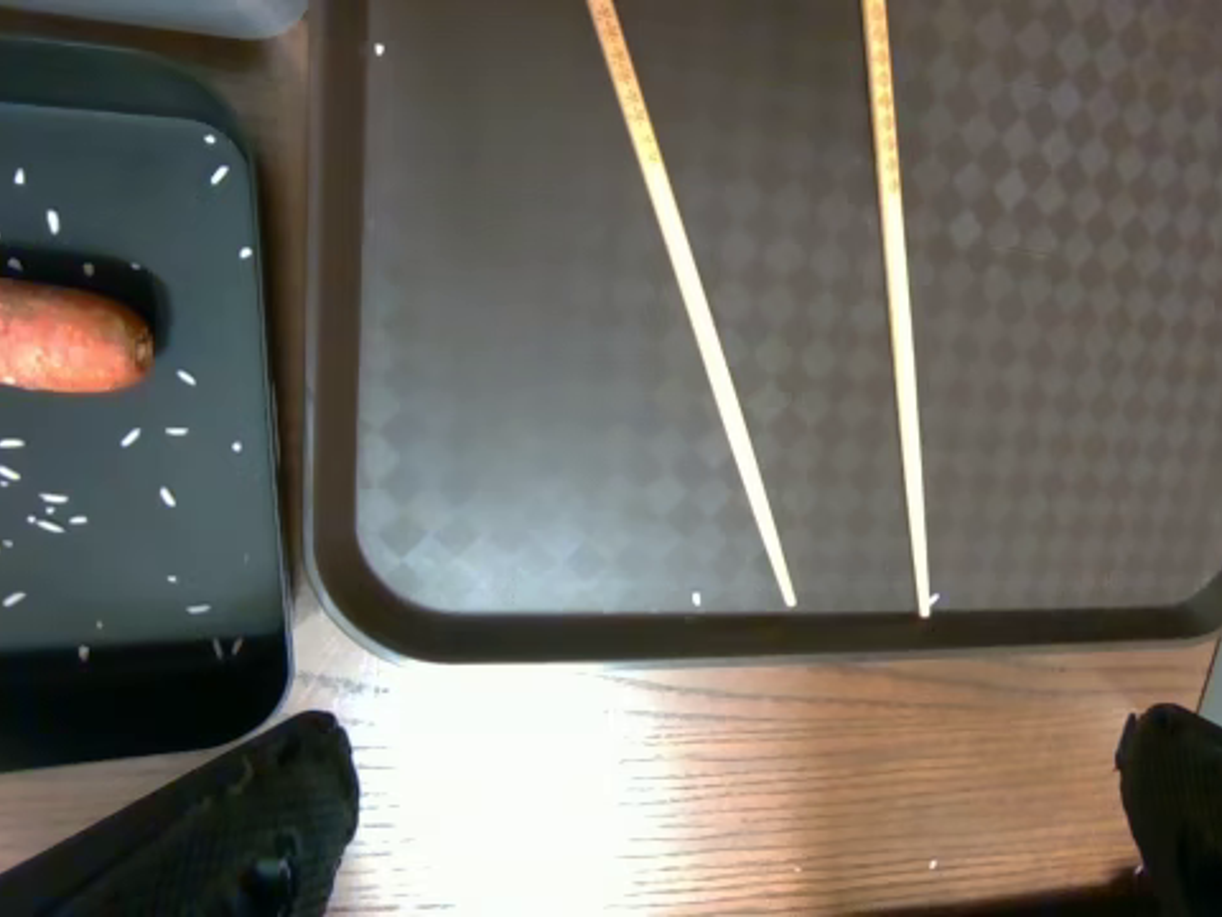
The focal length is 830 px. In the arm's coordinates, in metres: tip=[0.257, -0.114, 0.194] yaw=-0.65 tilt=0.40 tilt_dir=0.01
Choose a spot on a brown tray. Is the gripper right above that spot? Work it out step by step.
Brown tray: at (1141, 138)
Spot straight below the gripper: (541, 437)
Gap right in the image ≈ 0.238 m
Gap up in the image ≈ 0.110 m
Image right, in the arm's axes = (cos(yaw), sin(yaw)) = (cos(-0.65), sin(-0.65)) = (0.796, -0.605)
Image up, in the arm's axes = (-sin(yaw), cos(yaw)) = (0.605, 0.796)
Move = gap right · image right + gap up · image up = 0.238 · (0.796, -0.605) + 0.110 · (0.605, 0.796) = (0.256, -0.056) m
Target = tip + move = (0.257, -0.114) + (0.256, -0.056) = (0.513, -0.170) m
Length of the move = √(0.256² + (-0.056)²) = 0.262 m
Lined up (within 0.02 m)? 0.262 ≥ 0.02, so no
